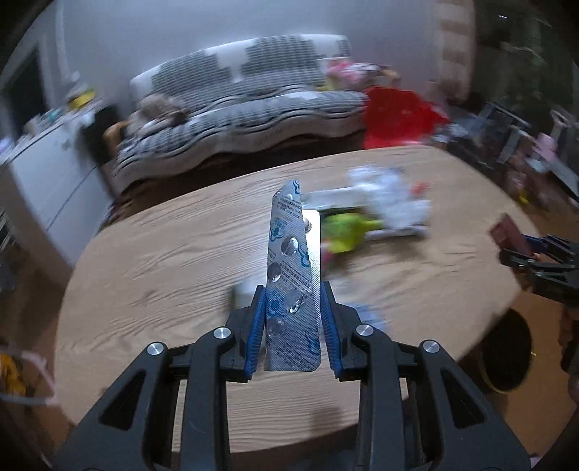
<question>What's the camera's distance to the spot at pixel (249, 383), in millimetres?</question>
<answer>The spot at pixel (249, 383) sits about 215mm away.</answer>
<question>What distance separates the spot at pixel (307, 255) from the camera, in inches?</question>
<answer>4.8in, roughly.</answer>
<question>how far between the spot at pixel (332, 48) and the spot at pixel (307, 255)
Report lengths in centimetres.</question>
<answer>I'd say 175.8cm.</answer>
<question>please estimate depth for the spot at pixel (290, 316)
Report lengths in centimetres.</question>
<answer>10.8cm or so.</answer>
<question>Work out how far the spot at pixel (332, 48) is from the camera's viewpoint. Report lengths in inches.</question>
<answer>It's about 46.3in away.</answer>
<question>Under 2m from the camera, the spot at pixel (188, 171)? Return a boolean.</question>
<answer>True</answer>
